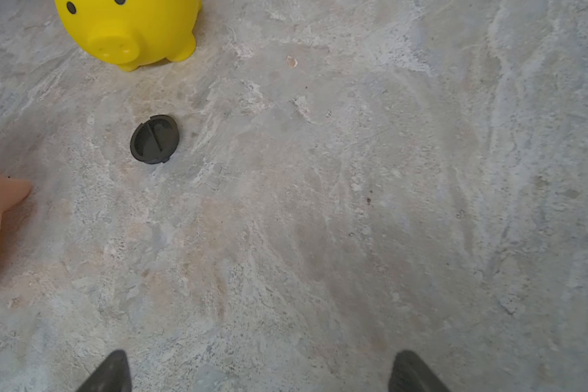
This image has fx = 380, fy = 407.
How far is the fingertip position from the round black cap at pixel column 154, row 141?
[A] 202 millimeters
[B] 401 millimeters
[A]
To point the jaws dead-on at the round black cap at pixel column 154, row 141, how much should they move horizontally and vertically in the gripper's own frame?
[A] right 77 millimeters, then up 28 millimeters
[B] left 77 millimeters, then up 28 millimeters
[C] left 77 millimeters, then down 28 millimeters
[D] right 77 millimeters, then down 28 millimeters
[C]
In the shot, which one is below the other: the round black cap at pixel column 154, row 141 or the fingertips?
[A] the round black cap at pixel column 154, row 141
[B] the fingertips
[B]
